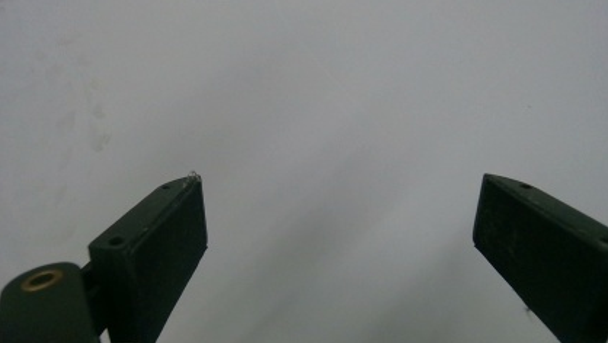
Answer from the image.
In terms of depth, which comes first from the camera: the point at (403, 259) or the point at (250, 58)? the point at (403, 259)
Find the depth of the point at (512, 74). 7.2 inches
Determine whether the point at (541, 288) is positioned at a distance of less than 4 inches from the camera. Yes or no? yes
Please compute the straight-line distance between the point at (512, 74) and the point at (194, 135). 7.5 inches
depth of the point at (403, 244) 6.1 inches
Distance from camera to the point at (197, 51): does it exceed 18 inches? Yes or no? no
